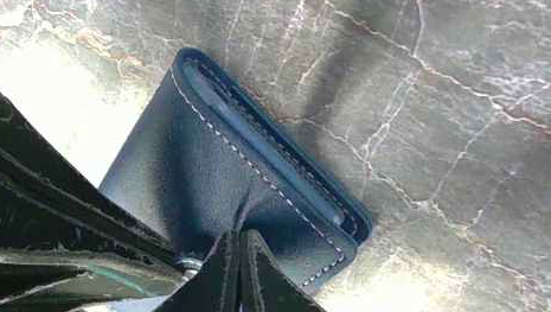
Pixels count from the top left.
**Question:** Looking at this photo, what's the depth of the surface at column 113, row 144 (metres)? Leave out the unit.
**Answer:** 0.189

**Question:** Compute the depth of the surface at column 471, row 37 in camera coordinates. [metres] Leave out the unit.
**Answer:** 0.115

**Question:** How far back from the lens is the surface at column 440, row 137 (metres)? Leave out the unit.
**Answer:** 0.126

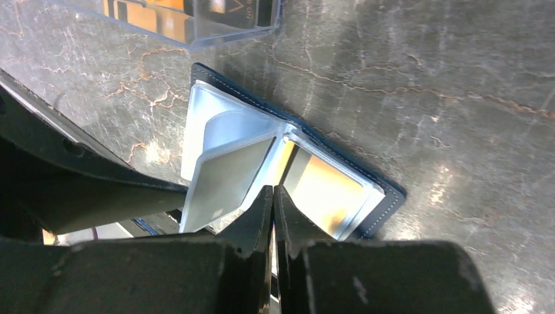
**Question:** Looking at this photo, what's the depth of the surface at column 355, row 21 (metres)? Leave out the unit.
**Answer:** 0.137

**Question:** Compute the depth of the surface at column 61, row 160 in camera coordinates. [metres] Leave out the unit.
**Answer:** 0.103

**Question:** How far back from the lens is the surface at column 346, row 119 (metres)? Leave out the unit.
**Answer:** 0.161

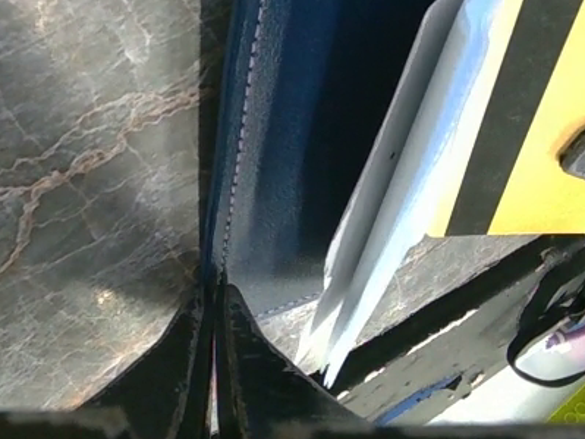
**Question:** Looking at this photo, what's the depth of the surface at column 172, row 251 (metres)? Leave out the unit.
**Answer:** 0.133

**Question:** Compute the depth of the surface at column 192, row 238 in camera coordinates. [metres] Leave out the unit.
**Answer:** 0.134

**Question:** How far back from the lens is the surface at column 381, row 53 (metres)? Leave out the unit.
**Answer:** 0.131

